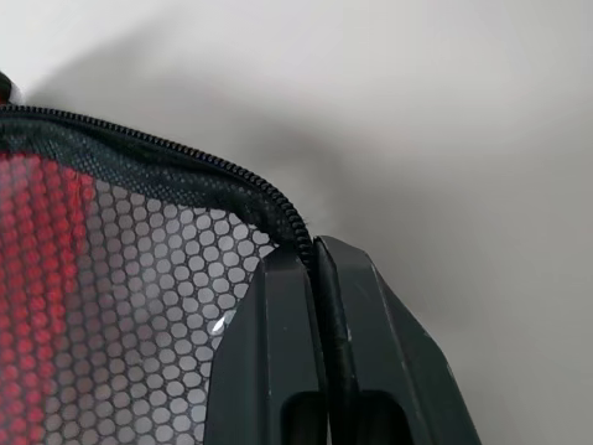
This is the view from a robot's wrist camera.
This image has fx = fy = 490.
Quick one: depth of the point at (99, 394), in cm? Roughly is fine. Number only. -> 10
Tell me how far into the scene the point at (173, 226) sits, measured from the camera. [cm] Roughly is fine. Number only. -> 11
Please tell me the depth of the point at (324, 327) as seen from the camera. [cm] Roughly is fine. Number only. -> 7
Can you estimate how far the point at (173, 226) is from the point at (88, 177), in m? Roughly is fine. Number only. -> 0.03
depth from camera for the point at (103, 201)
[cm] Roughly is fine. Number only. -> 12
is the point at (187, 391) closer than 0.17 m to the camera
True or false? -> true
